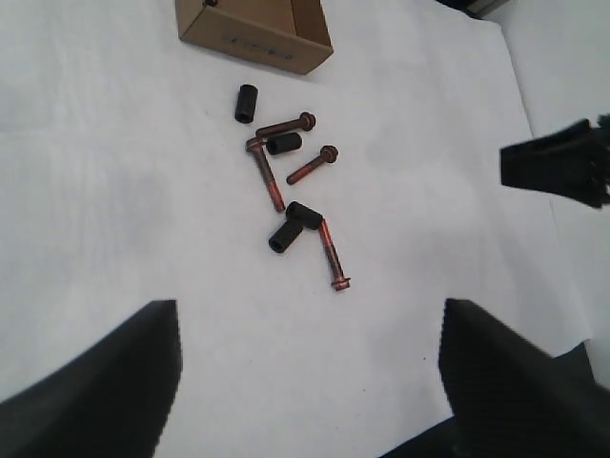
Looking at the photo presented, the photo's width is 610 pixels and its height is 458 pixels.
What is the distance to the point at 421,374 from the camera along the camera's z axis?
508mm

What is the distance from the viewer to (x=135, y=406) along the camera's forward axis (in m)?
0.09

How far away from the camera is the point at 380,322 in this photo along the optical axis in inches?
19.32

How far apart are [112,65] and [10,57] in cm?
7.1

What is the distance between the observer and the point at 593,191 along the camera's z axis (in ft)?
1.04

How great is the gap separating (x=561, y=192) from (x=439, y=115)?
0.35 meters

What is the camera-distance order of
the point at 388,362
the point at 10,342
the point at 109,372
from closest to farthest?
1. the point at 109,372
2. the point at 10,342
3. the point at 388,362

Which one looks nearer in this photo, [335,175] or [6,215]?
[6,215]

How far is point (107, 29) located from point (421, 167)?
397mm

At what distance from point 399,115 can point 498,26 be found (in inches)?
16.59

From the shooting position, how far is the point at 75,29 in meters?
0.37

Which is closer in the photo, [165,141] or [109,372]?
[109,372]

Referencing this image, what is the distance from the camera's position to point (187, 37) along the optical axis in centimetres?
42.2

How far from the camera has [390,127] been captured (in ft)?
1.95

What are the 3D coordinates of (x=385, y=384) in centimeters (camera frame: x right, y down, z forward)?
(7.9, 17.5, 47.2)

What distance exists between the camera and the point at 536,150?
343 millimetres

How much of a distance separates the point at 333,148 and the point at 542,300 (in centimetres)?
44.6

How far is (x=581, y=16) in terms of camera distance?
77.7 centimetres

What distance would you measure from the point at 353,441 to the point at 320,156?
0.894 feet

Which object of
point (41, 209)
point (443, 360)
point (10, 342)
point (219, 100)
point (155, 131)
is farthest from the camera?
point (219, 100)

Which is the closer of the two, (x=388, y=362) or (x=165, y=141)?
(x=165, y=141)

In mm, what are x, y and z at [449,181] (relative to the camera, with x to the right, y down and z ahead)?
(196, -37, 644)

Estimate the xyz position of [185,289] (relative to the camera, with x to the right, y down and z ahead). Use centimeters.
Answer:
(-9.4, 6.3, 36.7)
